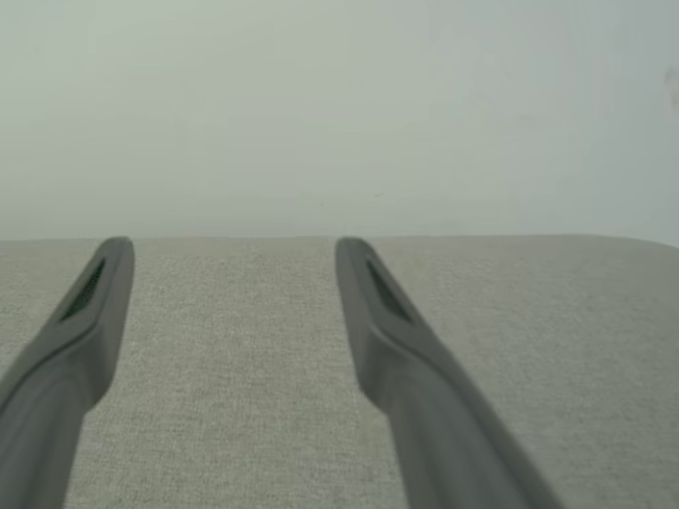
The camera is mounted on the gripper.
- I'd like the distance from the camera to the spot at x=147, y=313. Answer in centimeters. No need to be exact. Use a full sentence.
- From where the picture was taken, the spot at x=147, y=313 is about 36 cm away.
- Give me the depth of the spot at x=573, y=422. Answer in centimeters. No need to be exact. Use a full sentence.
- Relative to the camera, the spot at x=573, y=422 sits at a depth of 31 cm.
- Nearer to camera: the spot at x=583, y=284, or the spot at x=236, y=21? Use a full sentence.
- Between the spot at x=583, y=284 and the spot at x=236, y=21, the one that comes first in depth is the spot at x=583, y=284.
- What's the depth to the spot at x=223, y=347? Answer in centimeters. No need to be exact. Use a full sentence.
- By my estimate, the spot at x=223, y=347 is 33 cm from the camera.
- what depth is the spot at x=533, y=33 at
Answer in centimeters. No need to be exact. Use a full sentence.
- Looking through the camera, the spot at x=533, y=33 is about 59 cm away.
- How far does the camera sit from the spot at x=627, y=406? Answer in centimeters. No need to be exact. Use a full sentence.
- By my estimate, the spot at x=627, y=406 is 32 cm from the camera.
